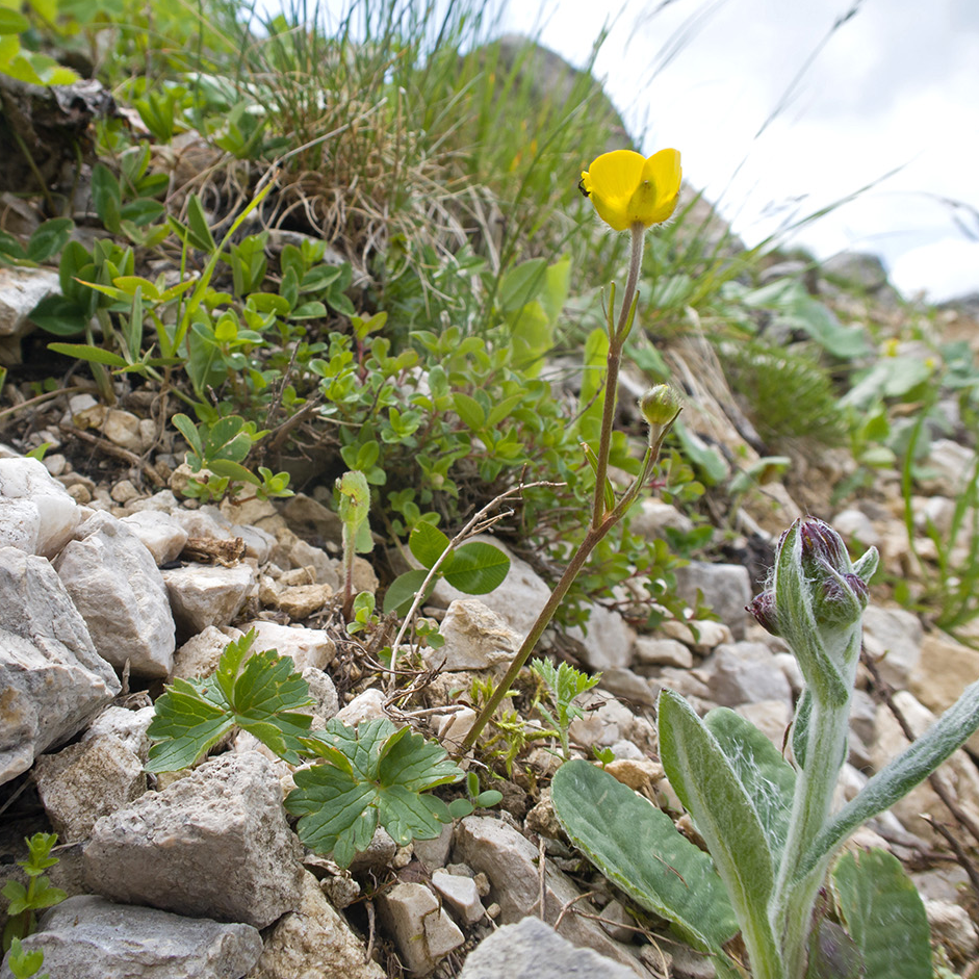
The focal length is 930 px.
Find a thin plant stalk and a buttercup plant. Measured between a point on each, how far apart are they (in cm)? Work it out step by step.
Thin plant stalk: at (600, 487), depth ≈ 17.1 cm
Buttercup plant: at (621, 211), depth ≈ 17.9 cm
Offset across the image ≈ 5.3 cm
Depth offset = 17.9 - 17.1 = 0.8 cm
Distance = √(offset across the image² + depth offset²) = √(5.3² + 0.8²) = 5.4 cm
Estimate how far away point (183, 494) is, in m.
0.279
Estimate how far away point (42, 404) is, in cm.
29.5
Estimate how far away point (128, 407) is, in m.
0.305
